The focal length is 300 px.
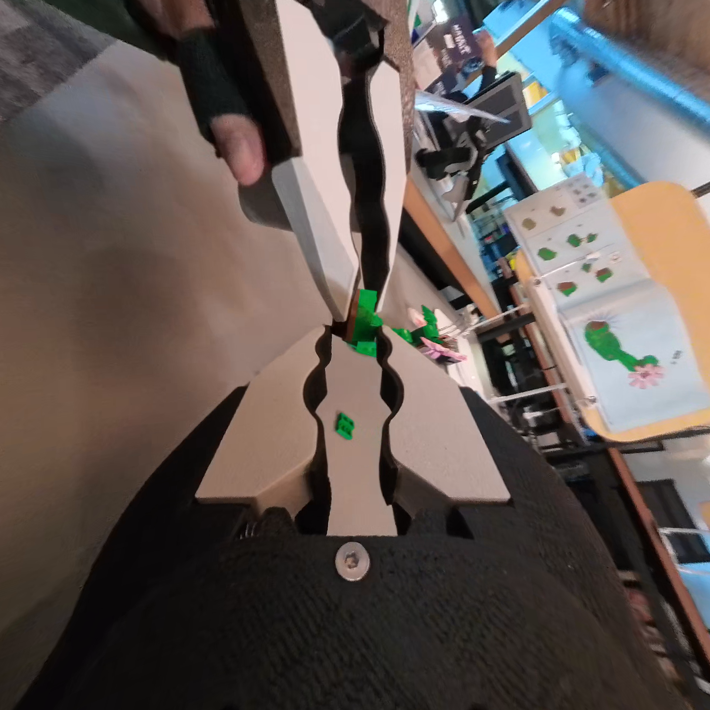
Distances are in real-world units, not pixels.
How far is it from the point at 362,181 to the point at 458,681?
0.153m

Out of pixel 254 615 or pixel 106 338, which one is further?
pixel 106 338

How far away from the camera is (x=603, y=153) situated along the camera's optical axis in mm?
4167

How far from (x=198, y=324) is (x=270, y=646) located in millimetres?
167

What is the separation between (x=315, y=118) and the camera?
0.097m

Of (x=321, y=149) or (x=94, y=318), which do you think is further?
(x=94, y=318)

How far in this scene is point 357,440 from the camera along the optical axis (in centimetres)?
25.1

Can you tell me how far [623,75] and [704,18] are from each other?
73.2 cm

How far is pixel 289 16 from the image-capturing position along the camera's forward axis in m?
0.086

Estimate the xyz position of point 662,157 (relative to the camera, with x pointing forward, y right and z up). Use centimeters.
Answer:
(349.5, 360.8, 231.5)

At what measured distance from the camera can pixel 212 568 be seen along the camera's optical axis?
0.162 ft

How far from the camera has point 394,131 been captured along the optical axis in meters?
0.130

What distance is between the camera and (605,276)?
440 mm

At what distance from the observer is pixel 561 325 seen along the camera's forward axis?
1.467 feet

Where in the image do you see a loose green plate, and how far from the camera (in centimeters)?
(344, 425), 23.9 centimeters

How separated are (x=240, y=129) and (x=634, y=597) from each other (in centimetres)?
303.7

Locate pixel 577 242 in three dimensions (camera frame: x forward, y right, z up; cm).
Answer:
(45.3, 33.9, 17.2)

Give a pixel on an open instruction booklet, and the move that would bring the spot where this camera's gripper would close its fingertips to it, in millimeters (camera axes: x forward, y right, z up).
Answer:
[622,326], offset (267, 378, 26)
